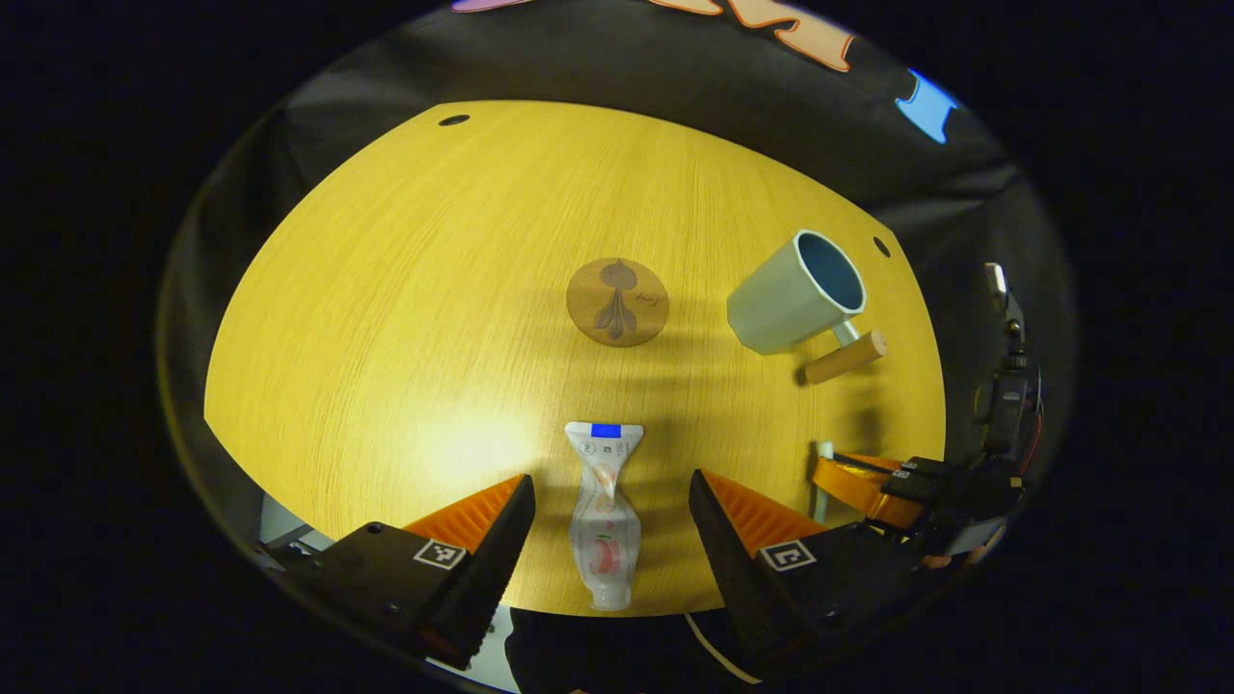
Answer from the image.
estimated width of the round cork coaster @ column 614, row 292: 82 mm
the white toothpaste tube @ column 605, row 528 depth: 155 mm
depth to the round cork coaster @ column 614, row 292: 238 mm
